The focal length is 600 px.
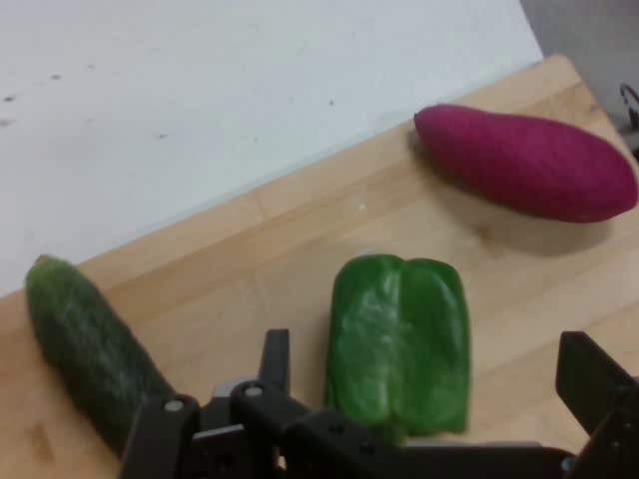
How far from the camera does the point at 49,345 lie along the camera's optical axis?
0.29 meters

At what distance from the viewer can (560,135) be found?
292 millimetres

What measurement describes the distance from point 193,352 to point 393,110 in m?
0.18

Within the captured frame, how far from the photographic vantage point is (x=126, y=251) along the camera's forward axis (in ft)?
1.08

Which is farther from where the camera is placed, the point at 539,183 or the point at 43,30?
the point at 43,30

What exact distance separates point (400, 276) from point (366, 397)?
0.05 metres

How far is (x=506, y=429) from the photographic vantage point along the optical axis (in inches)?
11.85

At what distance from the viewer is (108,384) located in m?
0.28

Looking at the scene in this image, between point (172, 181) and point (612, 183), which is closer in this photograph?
point (612, 183)

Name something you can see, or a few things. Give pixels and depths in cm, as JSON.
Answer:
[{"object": "pepper", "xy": [400, 344], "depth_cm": 25.2}]

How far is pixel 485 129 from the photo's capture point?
0.991ft

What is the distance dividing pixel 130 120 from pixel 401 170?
16.1 centimetres

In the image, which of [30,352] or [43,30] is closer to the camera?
[30,352]

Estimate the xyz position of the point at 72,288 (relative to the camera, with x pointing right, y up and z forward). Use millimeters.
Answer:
(-120, -24, 296)

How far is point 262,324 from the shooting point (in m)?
0.32

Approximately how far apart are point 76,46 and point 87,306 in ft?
0.57

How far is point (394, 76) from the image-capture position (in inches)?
14.27

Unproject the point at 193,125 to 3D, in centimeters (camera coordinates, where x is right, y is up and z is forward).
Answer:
(-7.4, 6.7, 35.4)
